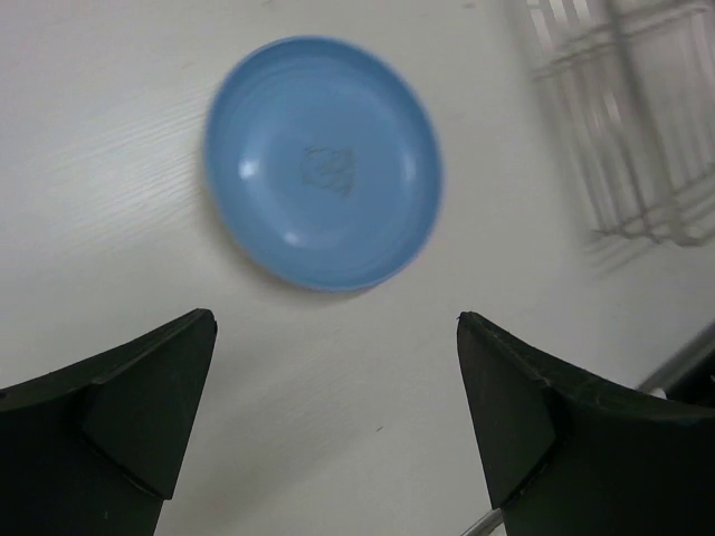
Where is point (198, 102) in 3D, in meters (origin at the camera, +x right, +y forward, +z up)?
(-0.118, 0.341, 0.133)

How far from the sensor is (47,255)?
305mm

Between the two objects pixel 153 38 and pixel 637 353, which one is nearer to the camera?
pixel 153 38

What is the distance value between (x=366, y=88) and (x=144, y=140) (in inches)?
7.20

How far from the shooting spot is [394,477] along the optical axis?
1.343 ft

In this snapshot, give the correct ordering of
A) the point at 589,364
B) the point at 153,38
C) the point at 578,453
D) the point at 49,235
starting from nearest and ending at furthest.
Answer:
the point at 578,453 < the point at 49,235 < the point at 153,38 < the point at 589,364

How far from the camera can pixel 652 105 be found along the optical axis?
536 mm

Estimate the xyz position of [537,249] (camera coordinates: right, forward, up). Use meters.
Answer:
(0.203, 0.471, 0.024)

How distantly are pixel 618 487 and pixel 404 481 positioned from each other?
39.1 centimetres

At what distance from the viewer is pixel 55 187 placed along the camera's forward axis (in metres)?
0.307

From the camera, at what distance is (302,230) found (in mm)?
352

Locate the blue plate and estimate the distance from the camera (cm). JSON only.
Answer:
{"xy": [324, 162], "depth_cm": 36.1}

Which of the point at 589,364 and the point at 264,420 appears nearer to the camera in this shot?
the point at 264,420

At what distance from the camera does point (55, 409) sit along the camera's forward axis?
0.073 meters

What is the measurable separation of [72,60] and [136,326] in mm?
196

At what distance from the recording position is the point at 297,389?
37.4 centimetres

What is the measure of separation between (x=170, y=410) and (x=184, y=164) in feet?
0.869

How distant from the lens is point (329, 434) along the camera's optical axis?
38.5cm
